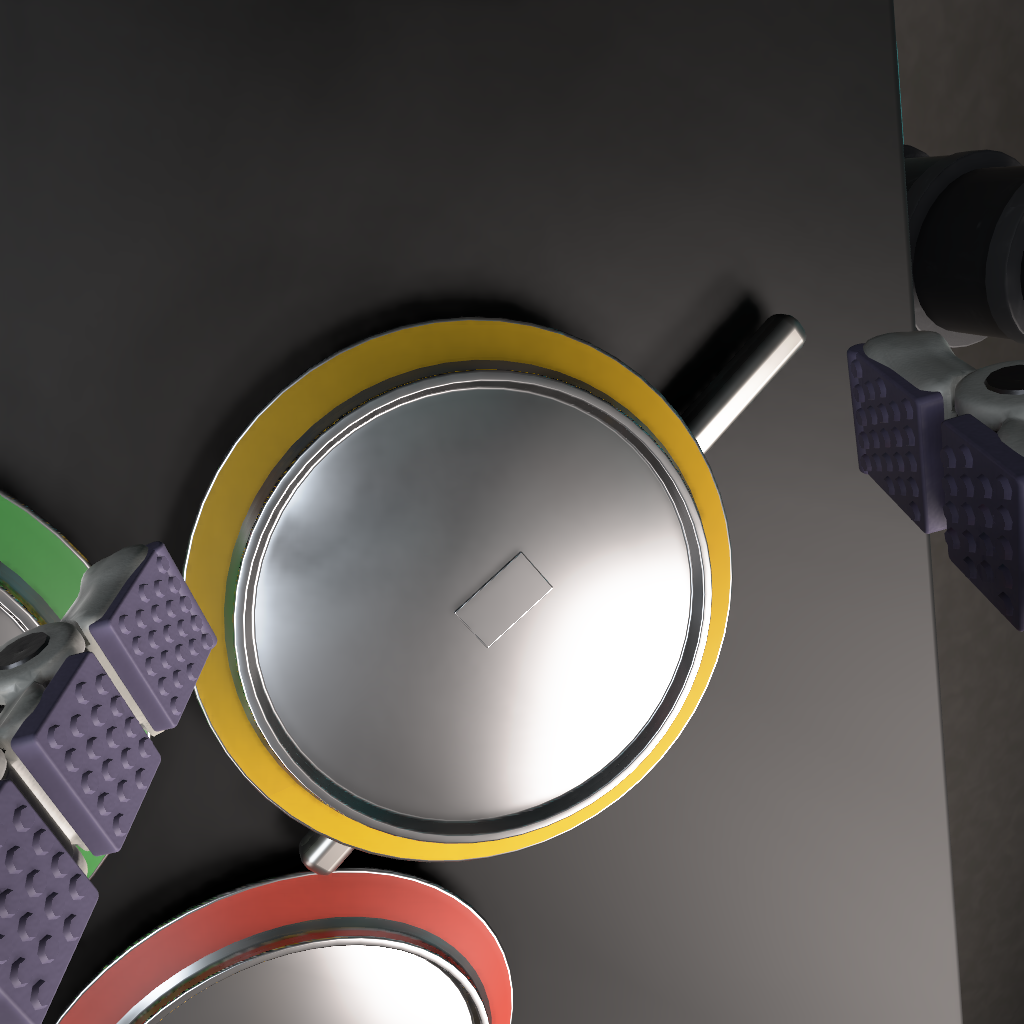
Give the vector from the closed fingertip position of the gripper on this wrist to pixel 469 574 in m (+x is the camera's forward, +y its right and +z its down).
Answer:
(0.082, -0.011, 0.018)

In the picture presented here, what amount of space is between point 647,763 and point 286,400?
0.486 ft

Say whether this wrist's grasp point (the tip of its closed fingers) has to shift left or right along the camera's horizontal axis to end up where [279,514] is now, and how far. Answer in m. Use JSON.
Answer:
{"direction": "left", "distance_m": 0.057}

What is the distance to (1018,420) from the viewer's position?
0.107 meters

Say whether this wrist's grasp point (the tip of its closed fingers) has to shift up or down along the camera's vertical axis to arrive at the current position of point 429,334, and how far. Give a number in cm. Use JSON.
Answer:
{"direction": "up", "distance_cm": 4.4}

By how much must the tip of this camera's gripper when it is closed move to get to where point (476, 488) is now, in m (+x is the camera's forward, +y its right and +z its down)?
(0.078, -0.009, -0.004)

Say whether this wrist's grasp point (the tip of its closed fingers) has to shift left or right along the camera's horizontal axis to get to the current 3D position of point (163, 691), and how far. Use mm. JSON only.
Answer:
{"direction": "left", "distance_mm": 54}

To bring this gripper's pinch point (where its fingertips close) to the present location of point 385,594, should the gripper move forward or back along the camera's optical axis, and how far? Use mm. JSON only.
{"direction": "forward", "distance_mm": 77}

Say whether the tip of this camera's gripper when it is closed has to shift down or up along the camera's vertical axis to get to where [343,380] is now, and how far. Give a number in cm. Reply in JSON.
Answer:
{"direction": "up", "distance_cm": 3.1}

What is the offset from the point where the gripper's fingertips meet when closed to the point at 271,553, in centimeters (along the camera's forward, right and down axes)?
(6.8, -5.9, 1.2)

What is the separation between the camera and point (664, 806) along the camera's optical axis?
0.326 m

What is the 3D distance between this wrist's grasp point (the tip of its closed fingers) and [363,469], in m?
0.079

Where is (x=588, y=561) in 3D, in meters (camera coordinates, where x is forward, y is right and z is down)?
(0.239, 0.021, 0.013)

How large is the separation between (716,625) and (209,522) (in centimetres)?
14.5

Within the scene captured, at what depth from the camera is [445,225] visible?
0.761ft

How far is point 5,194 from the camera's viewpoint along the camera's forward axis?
0.193 meters

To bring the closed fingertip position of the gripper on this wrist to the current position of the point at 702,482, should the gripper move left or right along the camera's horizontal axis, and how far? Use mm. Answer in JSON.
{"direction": "right", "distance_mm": 55}

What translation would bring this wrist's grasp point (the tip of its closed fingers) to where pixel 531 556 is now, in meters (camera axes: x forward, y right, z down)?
(0.085, 0.006, 0.013)

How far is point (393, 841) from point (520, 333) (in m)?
0.144

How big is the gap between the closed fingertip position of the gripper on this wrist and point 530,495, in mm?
82
